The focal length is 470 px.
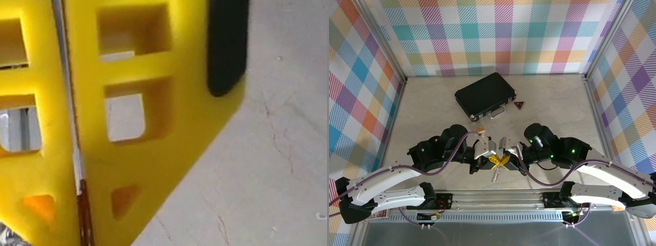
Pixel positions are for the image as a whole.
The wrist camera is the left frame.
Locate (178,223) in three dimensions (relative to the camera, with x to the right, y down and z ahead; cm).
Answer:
(1.0, 7.6, 36.3)

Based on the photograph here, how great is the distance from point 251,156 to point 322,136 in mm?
57

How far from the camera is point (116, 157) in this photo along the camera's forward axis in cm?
7.2

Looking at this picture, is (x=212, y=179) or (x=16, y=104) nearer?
(x=16, y=104)

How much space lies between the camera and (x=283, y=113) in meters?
0.402

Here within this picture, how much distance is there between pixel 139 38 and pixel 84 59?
0.017 m

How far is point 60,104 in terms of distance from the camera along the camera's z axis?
0.067m

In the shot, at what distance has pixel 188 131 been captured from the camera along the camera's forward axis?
0.073 m

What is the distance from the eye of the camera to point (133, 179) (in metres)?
0.074

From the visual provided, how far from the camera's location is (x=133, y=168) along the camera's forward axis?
73 millimetres

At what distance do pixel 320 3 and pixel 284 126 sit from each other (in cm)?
13.0

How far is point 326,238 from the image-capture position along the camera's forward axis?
35.9 cm

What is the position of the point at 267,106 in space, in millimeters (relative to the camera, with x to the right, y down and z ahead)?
(83, -14, 405)

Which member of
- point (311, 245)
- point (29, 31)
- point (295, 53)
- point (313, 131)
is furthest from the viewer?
point (295, 53)

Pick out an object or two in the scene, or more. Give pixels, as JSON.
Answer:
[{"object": "keyring", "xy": [87, 234]}]

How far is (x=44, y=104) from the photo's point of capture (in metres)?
0.066

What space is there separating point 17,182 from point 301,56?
38.6 centimetres

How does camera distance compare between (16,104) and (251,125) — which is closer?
(16,104)
